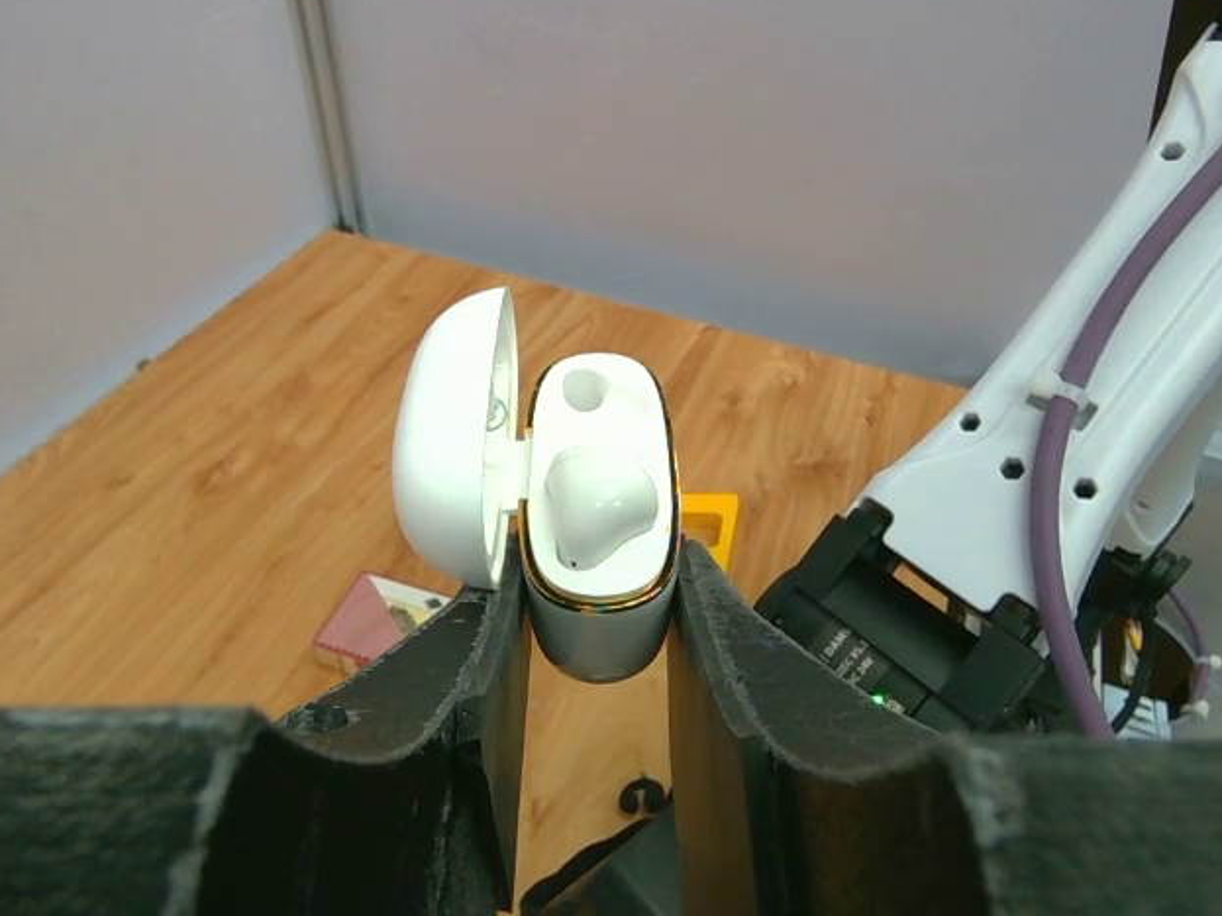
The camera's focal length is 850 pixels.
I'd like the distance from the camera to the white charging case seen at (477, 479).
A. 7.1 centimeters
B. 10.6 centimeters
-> B
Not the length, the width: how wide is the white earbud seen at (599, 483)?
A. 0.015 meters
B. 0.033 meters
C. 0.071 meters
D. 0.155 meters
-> A
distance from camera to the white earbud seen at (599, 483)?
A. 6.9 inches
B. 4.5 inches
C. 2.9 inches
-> B
